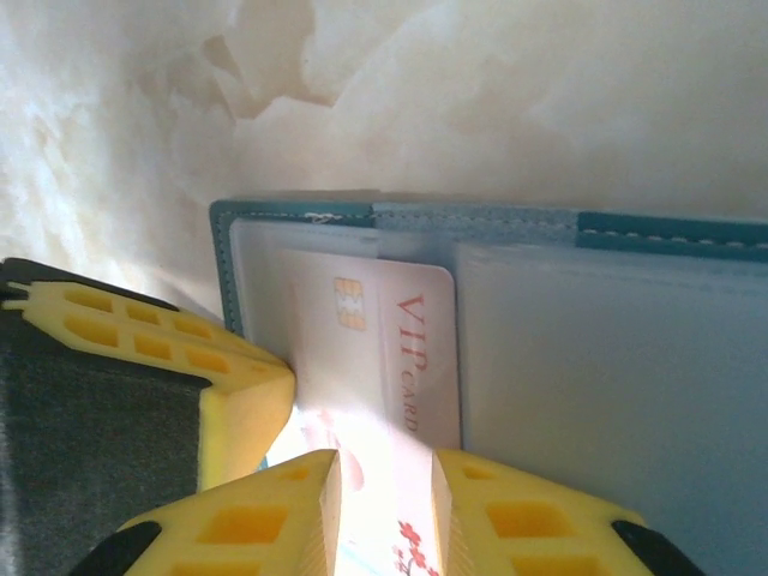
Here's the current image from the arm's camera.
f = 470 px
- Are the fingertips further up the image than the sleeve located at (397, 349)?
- no
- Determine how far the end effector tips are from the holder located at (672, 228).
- 66 millimetres
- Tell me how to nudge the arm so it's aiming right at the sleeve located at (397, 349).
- 2 millimetres right, 17 millimetres up
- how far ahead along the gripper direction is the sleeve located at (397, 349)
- 18 millimetres
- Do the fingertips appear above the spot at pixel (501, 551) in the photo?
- yes
